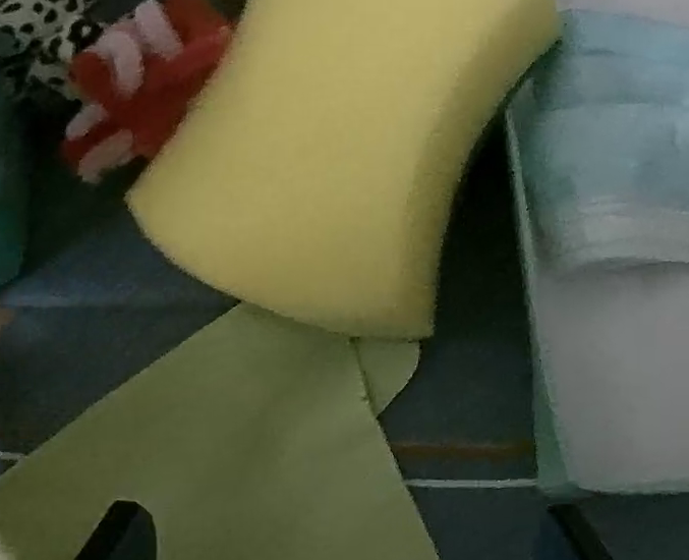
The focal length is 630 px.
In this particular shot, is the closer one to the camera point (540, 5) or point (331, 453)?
point (540, 5)

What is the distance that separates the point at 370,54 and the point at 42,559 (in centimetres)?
14.4

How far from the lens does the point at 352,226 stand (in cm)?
12.1

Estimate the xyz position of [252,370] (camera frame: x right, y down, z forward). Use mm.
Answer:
(-23, 22, 153)

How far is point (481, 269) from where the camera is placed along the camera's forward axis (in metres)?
0.16

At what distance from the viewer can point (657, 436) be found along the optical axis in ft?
0.46

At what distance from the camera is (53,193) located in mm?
182

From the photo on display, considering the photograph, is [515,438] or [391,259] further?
[515,438]

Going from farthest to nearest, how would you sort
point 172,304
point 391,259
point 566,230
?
point 172,304
point 566,230
point 391,259

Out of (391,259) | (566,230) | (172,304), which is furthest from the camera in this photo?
(172,304)

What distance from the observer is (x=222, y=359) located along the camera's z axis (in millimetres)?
154

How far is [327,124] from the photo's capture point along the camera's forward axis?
0.416 feet

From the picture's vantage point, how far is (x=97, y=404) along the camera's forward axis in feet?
0.50

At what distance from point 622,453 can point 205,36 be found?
0.483 ft

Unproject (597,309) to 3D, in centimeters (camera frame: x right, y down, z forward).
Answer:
(6.6, 0.7, 15.4)

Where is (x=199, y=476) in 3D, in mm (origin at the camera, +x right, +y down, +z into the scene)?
(-35, 47, 145)

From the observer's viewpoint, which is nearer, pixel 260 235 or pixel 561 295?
pixel 260 235

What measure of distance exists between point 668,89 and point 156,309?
0.14 m

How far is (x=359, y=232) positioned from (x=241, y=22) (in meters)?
0.07

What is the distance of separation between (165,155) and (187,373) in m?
0.06

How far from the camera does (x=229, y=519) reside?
0.462 ft

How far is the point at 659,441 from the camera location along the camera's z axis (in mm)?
140
